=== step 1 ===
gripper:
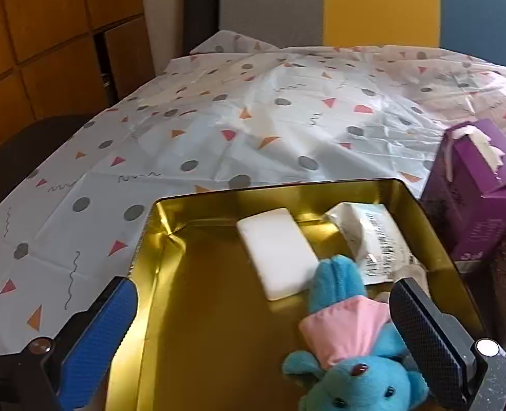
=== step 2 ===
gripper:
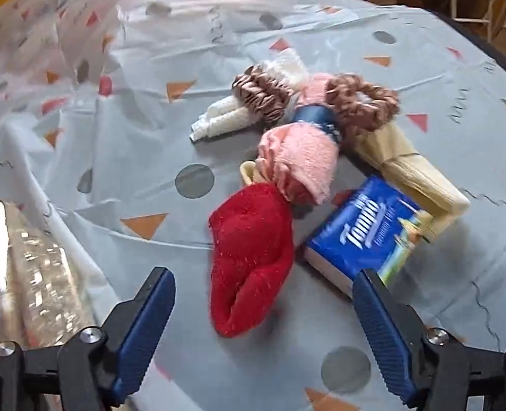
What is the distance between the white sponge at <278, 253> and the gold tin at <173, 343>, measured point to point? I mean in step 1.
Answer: ~5.1 inches.
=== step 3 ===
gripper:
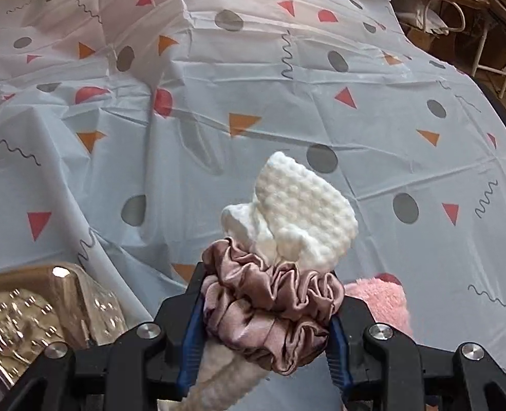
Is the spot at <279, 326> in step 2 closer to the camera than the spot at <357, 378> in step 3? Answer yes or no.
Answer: No.
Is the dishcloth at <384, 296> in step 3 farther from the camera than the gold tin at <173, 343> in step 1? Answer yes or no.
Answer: No.
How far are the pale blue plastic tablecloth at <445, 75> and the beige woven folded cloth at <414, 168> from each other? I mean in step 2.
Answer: ~7.4 inches.
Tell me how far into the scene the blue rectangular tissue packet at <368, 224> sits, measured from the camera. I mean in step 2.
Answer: ~7.3 inches.
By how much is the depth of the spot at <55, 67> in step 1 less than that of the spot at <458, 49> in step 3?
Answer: 16.4 inches.
